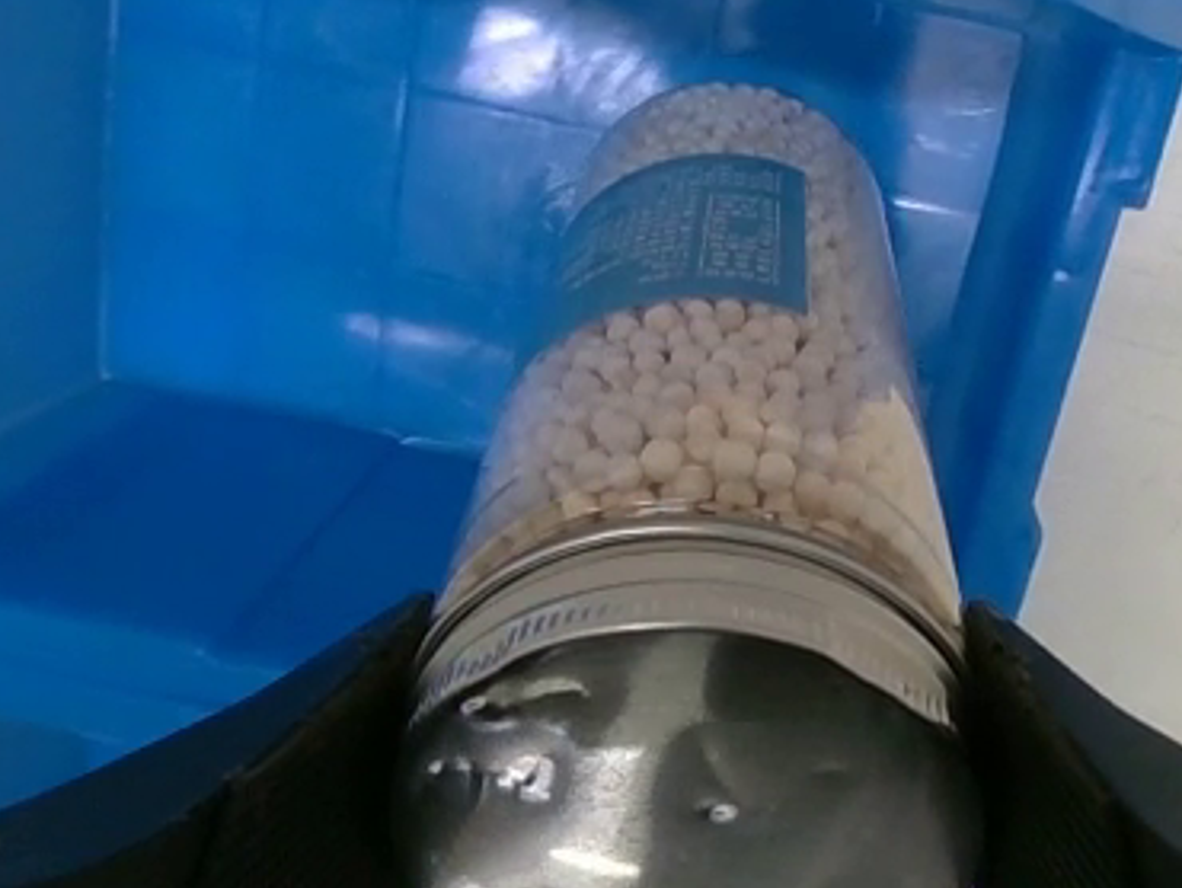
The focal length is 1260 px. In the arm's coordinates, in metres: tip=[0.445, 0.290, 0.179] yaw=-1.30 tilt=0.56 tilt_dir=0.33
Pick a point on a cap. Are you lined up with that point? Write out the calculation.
Cap: at (691, 838)
Spot straight below the gripper: (701, 624)
Offset right in the image ≈ 0.002 m
Offset up in the image ≈ -0.005 m
Image right, in the arm's axes = (cos(yaw), sin(yaw)) = (cos(-1.30), sin(-1.30)) = (0.267, -0.964)
Image up, in the arm's axes = (-sin(yaw), cos(yaw)) = (0.964, 0.267)
Move = offset right × image right + offset up × image up = 0.002 × (0.267, -0.964) + (-0.005) × (0.964, 0.267) = (-0.004, -0.003) m
New position = tip + move = (0.445, 0.290) + (-0.004, -0.003) = (0.441, 0.287) m
Distance to move = √((-0.004)² + (-0.003)²) = 0.005 m
Lined up (within 0.02 m)? 0.005 < 0.02, so yes
